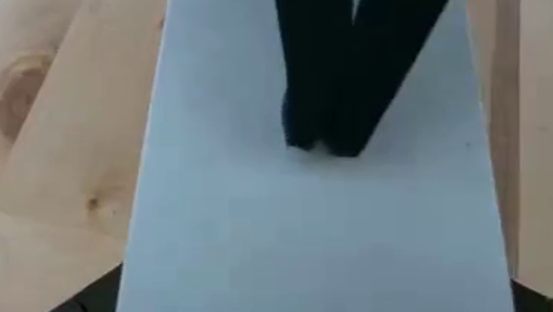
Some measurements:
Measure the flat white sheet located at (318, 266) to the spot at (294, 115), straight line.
Approx. 2.2 centimetres.

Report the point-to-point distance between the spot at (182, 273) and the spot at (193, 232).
Approx. 0.6 centimetres.

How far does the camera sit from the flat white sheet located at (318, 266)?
Approx. 6.9 centimetres.

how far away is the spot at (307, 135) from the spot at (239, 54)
Approx. 2.1 centimetres.

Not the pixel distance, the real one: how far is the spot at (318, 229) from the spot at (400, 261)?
Approx. 1.3 centimetres.

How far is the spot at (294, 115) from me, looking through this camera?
Approx. 7.3 centimetres.

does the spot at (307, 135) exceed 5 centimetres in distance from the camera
Yes.

